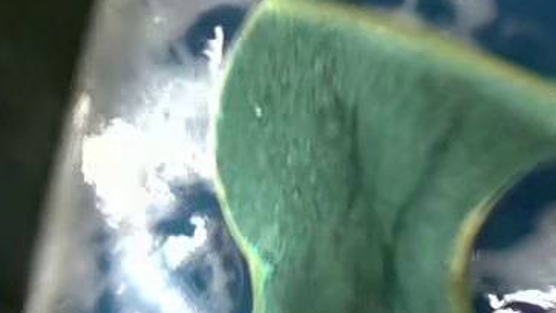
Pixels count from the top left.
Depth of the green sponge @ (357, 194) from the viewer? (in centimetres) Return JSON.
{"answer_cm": 11}
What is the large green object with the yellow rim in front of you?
A scouring sponge
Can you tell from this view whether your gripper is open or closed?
No, the gripper's state can't be made out clearly in this view.
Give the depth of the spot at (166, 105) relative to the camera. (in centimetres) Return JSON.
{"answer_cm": 12}
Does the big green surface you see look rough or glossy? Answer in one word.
Rough
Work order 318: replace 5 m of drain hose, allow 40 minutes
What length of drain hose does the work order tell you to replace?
5 m
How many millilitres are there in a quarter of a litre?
There are 250 millilitres in a quarter of a litre.
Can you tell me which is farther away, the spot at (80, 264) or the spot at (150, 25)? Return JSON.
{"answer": "spot at (80, 264)"}
